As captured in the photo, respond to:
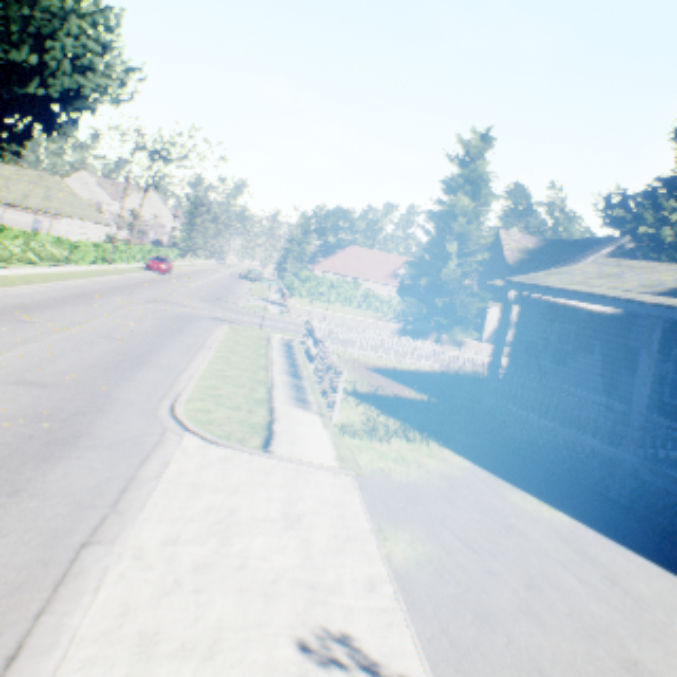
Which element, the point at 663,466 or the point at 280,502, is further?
the point at 663,466

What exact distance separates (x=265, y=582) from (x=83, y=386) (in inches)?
363

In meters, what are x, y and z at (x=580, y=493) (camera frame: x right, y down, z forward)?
(5.32, 3.32, 14.85)

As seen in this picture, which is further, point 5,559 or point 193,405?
point 193,405

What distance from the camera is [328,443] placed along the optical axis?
47.7 ft

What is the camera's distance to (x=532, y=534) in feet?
38.1

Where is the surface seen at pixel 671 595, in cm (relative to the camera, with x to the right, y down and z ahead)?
(492, 372, 1007)

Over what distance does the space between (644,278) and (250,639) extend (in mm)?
20836

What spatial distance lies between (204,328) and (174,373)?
11293 millimetres

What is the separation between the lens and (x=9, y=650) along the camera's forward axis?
6.19 meters

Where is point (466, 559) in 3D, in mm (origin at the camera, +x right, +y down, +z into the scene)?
(1867, 3079, 9974)

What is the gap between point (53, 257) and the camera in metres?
45.0

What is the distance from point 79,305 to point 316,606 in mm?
24476

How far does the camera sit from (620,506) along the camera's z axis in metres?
14.4

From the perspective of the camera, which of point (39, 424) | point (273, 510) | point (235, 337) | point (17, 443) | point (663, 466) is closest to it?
point (273, 510)

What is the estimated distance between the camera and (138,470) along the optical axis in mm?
10983

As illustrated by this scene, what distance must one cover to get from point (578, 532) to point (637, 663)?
4392 mm

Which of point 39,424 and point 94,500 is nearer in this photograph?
point 94,500

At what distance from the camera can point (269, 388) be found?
19220 mm

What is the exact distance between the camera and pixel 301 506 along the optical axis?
1068cm

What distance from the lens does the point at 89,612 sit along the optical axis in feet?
22.7

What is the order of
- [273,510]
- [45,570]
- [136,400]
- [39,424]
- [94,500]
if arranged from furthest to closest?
1. [136,400]
2. [39,424]
3. [273,510]
4. [94,500]
5. [45,570]

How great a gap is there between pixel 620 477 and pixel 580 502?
1394 millimetres
